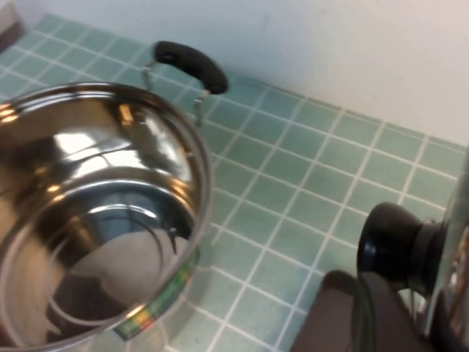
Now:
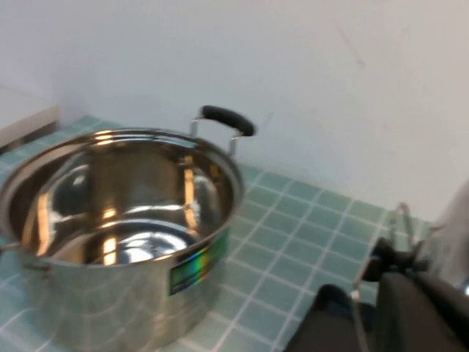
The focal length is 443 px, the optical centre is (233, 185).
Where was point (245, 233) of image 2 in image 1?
[241, 192]
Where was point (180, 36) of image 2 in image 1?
out of view
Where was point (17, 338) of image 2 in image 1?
out of view
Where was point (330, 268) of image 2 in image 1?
[345, 236]
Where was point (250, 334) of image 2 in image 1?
[245, 335]
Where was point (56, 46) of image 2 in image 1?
out of view
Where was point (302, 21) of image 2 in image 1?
out of view
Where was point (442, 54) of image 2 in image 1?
out of view
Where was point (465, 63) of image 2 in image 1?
out of view
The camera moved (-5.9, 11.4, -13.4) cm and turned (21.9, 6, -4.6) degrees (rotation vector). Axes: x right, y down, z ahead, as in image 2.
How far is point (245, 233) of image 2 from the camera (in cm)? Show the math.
Match in image 1: (241, 192)
Lens distortion: small
With the camera's turn undone = (241, 192) rotated by (-21.9, -6, 4.6) degrees = (185, 370)
Shift in y = 370 - 233 = 137 px
Pixels from centre = 370 - 185 = 185 px
Depth = (focal length · move down - pixels from centre · move ahead) / shift = (443 · 11.4 - 185 · (-13.4)) / 137 = (5050.2 - (-2479)) / 137 = 7529.2 / 137 = 55.0 cm
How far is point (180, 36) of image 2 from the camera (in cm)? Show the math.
Match in image 1: out of view, so can't triangulate
Depth by eye ≈ 65.6 cm
